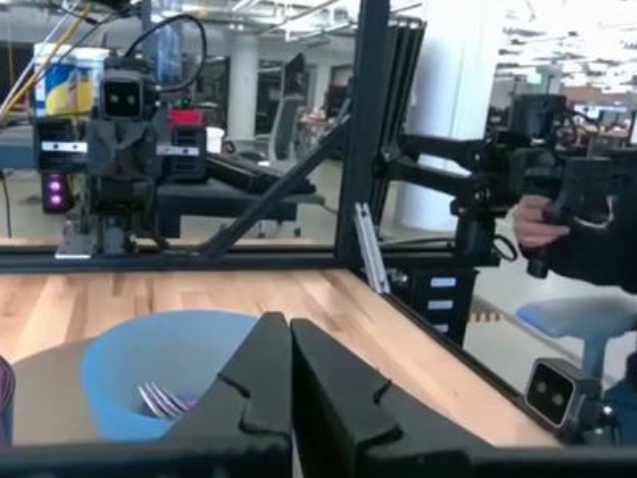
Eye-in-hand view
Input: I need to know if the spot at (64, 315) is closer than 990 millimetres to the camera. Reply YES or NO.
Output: YES
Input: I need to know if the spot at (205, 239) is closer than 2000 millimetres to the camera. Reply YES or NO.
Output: YES
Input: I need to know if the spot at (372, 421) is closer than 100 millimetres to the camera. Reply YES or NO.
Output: YES
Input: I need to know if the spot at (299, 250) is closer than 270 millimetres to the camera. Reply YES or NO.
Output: NO
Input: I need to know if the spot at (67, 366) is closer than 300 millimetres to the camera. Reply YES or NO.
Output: NO
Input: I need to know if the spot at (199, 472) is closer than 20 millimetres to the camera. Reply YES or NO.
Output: NO
